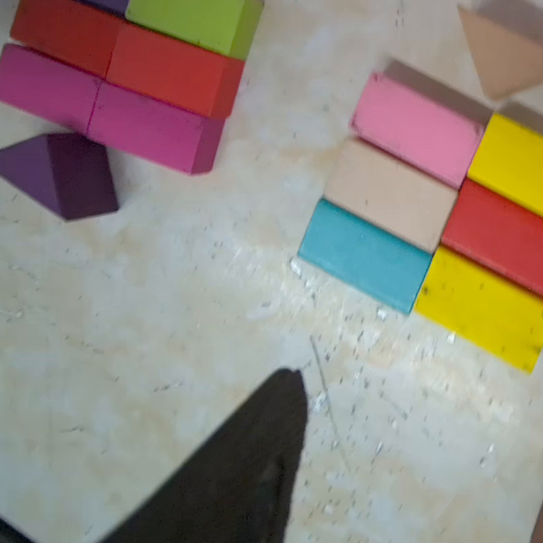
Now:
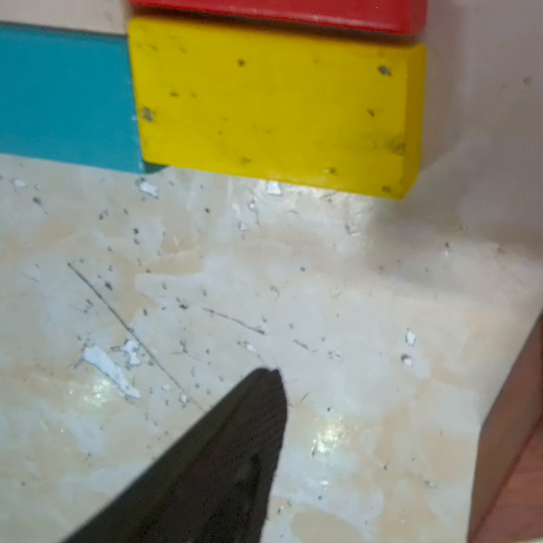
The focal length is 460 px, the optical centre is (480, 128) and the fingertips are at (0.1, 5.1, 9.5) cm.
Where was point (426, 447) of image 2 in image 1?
[473, 526]
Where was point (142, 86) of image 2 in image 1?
[429, 277]
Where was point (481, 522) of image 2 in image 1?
out of view
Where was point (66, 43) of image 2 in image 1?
[401, 245]
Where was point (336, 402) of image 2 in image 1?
[429, 476]
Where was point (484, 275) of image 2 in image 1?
out of view
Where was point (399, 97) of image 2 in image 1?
out of view
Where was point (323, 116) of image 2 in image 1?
[508, 323]
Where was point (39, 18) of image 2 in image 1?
[395, 230]
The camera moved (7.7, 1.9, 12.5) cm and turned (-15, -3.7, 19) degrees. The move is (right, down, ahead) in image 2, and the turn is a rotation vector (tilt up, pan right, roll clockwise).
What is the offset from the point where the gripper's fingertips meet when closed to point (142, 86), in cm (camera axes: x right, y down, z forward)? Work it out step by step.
Same point in image 1: (429, 277)
Lens distortion: small
Corrected for the turn = (429, 277) rotated by (15, 3.7, -19) degrees = (490, 157)
Parallax in x = 490 - 142 = 348 px
Pixels from centre = 490 - 480 = 10 px
Depth = (focal length * move right - pixels from centre * move ahead) / parallax = (460 * 7.7 - 10 * 12.5) / 348 = (3542 - 125) / 348 = 3417 / 348 = 9.8 cm
Right of the camera = (x - centre x) * depth / focal length = (142 - 480) * 9.8 / 460 = -7.2 cm
Down from the camera = (y - centre y) * depth / focal length = (86 - 128) * 9.8 / 460 = -0.9 cm
Offset = (right, down, depth) - fingertips = (-7.2, -0.9, 9.8) - (0.1, 5.1, 9.5) = (-7.3, -6.0, 0.3) cm
If I closed now, would that point be between the fingertips? no
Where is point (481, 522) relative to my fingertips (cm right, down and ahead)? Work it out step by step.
Same point in image 1: out of view, so can't triangulate
Estimated depth ≈ 10.1 cm
Right of the camera ≈ 0.0 cm
Down from the camera ≈ 8.1 cm
Offset = (right, down, depth) - fingertips = (0.0, 8.1, 10.1) - (0.1, 5.1, 9.5) = (-0.1, 3.0, 0.6) cm
If I closed now, would that point be between the fingertips? no
